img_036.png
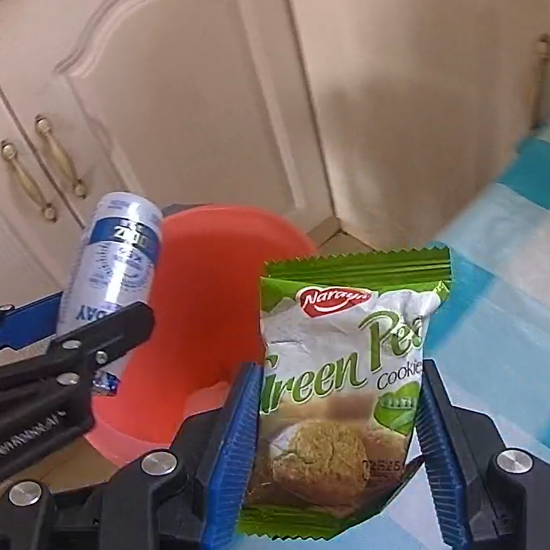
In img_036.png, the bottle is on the left.
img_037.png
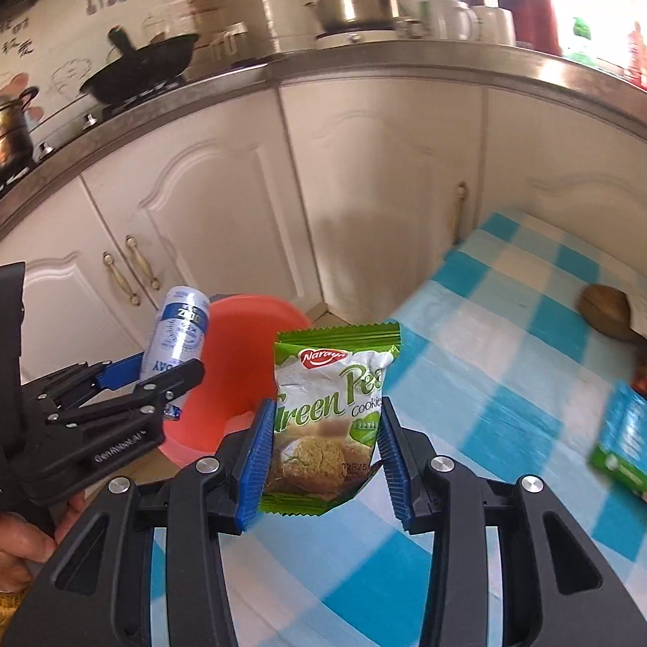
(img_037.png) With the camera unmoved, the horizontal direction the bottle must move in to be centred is right.
